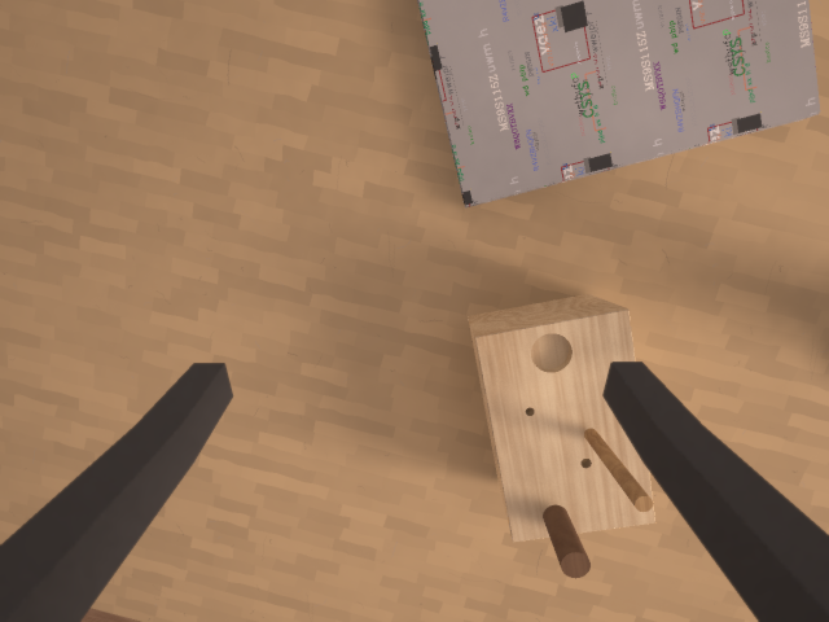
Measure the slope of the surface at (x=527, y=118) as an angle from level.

Approx. 0°.

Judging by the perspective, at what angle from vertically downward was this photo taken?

Approx. 10°.

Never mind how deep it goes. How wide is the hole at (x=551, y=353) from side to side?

Approx. 1 inch.

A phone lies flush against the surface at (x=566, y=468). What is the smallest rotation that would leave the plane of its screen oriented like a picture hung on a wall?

Approx. 90°.

